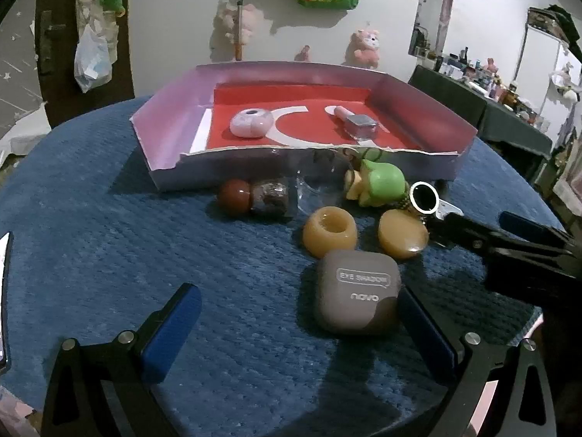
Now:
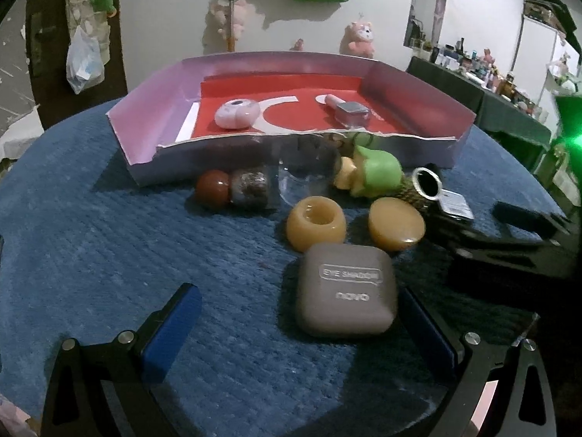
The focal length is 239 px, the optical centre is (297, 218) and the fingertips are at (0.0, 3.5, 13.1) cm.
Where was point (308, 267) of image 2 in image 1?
[325, 271]
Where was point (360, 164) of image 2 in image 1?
[366, 176]
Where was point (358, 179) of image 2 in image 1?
[365, 189]
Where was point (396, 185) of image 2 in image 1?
[400, 195]
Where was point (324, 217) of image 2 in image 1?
[338, 226]
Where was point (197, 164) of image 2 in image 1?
[219, 172]
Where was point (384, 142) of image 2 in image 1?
[391, 157]
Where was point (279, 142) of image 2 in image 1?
[297, 155]
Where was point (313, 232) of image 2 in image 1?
[329, 240]
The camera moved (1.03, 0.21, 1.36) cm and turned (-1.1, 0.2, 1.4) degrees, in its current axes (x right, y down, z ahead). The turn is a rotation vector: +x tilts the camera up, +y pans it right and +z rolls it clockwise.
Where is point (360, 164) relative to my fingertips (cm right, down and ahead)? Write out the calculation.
Same point in image 1: (366, 176)
Lens distortion: small
With the camera's turn undone = (366, 176) rotated by (1.1, -0.2, -1.4) degrees = (364, 170)
Parallax in y = 170 − 164 = 6 px, too small to triangulate
Estimated depth ≈ 15.1 cm
Right of the camera ≈ 4.2 cm
Down from the camera ≈ -3.6 cm
Offset = (right, down, depth) − fingertips = (4.2, -3.6, 15.1) − (0.0, 3.5, 13.1) = (4.2, -7.1, 2.0) cm
Would closing now pinch that exact spot? no
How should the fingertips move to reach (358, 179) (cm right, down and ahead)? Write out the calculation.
Same point in image 1: (365, 189)
Lens distortion: small
With the camera's turn undone = (365, 189) rotated by (1.1, -0.2, -1.4) degrees = (363, 183)
Parallax in x = 363 − 358 = 5 px, too small to triangulate
Estimated depth ≈ 15.3 cm
Right of the camera ≈ 4.1 cm
Down from the camera ≈ -2.6 cm
Offset = (right, down, depth) − fingertips = (4.1, -2.6, 15.3) − (0.0, 3.5, 13.1) = (4.1, -6.1, 2.2) cm
Would closing now pinch that exact spot? no
